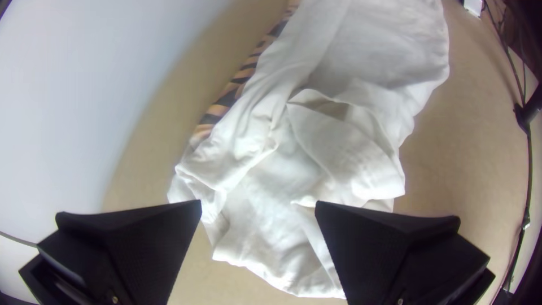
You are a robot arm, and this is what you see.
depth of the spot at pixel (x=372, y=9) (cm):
23.3
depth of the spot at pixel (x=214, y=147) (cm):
23.1
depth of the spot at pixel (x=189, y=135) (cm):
30.7
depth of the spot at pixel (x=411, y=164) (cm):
15.5
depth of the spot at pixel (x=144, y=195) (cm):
31.6
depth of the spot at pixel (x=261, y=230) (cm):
19.5
